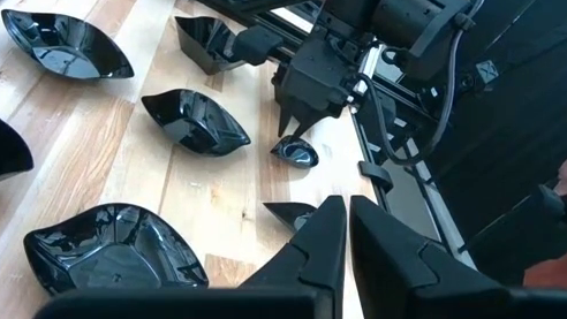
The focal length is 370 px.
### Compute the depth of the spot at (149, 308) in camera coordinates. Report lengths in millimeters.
That's 37 mm.

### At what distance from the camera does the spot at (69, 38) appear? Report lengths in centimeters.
Estimated at 36.9 cm.

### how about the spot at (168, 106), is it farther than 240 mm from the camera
Yes.

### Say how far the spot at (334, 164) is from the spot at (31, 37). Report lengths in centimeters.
Just about 35.4 cm.

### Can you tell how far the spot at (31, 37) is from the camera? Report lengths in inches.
That's 13.5 in.

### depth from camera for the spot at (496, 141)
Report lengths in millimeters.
Around 2156 mm.

